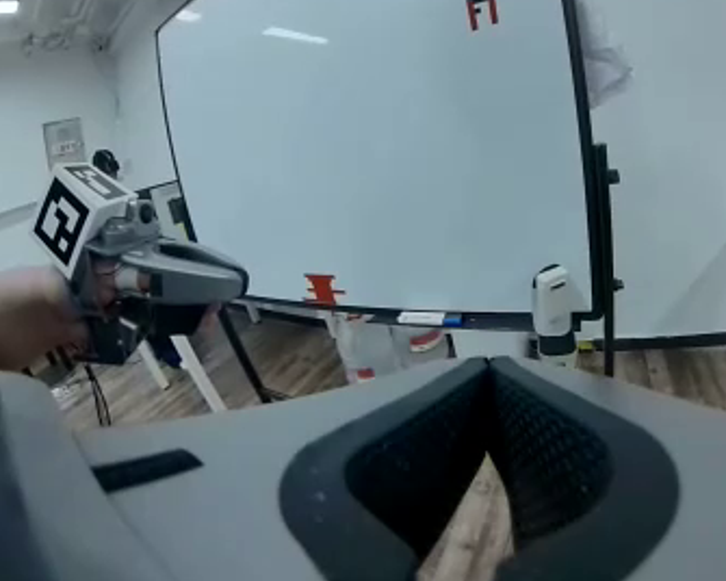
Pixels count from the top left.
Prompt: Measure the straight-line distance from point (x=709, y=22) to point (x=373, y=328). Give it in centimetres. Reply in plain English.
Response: approx 198.6 cm

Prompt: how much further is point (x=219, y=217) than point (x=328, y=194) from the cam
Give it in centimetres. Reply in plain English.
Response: Roughly 30.4 cm farther from the camera.

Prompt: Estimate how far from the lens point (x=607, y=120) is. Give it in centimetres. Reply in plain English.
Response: Point (x=607, y=120) sits about 89.3 cm away.

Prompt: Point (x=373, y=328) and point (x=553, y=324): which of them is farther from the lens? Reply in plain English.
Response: Looks like point (x=373, y=328).

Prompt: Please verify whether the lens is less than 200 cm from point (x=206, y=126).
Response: yes

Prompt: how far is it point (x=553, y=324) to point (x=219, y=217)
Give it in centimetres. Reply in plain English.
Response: 96.8 cm

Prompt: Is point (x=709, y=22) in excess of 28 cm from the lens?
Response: yes

